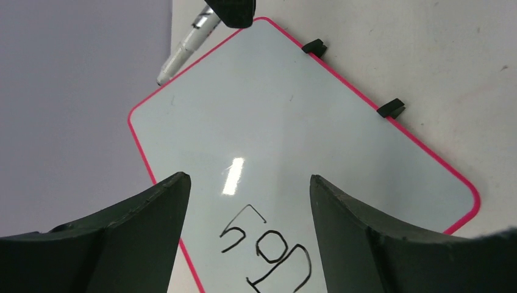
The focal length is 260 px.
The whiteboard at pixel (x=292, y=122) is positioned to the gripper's right.
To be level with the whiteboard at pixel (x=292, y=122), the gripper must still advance 0.17 m.
